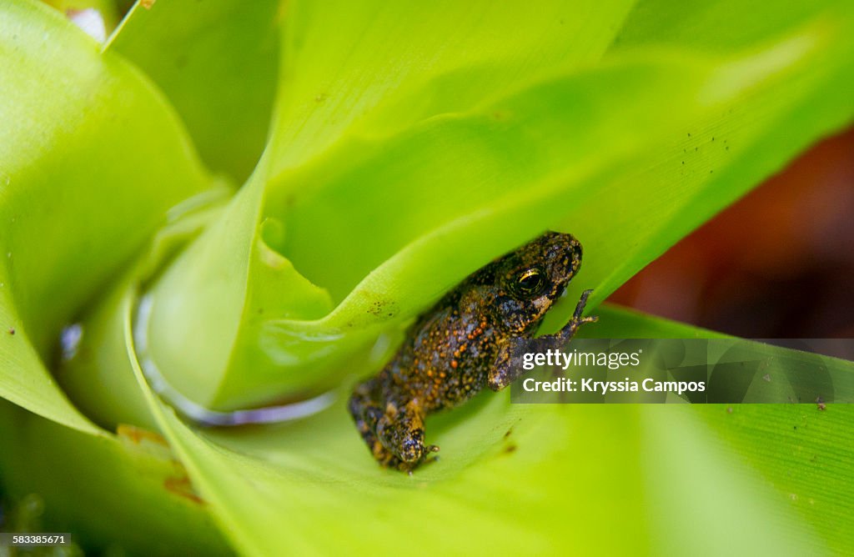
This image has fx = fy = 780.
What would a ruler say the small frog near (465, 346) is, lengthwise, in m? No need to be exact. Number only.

0.02

